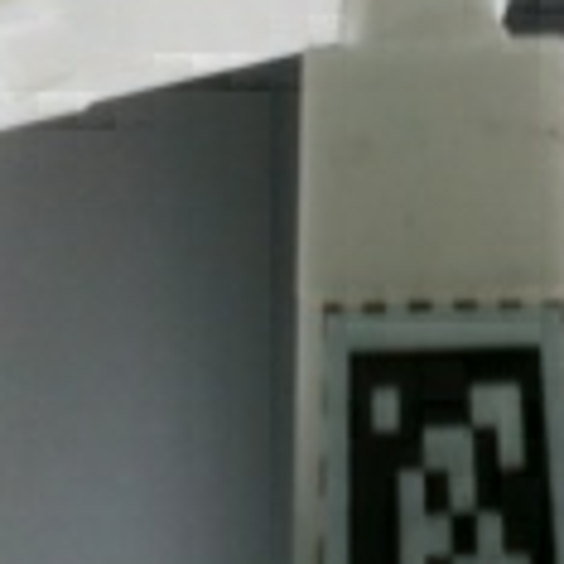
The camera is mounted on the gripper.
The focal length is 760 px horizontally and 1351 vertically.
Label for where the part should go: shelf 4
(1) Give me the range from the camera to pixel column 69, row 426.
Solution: Measured from the camera, pixel column 69, row 426 is 13.1 inches away.
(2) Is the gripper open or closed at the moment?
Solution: It's not possible to tell, because the gripper's jaws can't be clearly seen.
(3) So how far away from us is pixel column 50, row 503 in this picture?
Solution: In this image, the depth of pixel column 50, row 503 is roughly 14.5 inches.
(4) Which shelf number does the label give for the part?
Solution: The label says shelf 4.
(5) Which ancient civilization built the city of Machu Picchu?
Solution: The Inca
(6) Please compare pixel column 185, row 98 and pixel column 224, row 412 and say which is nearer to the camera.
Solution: Of the two, pixel column 185, row 98 and pixel column 224, row 412, the one nearest the camera is pixel column 185, row 98.
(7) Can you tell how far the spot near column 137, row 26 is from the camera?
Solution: The distance between the lens and the spot near column 137, row 26 is 6.9 inches.
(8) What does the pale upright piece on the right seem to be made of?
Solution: Possibly plastic or painted board
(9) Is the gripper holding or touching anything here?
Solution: No gripper can be clearly made out, so nothing can be seen being held.
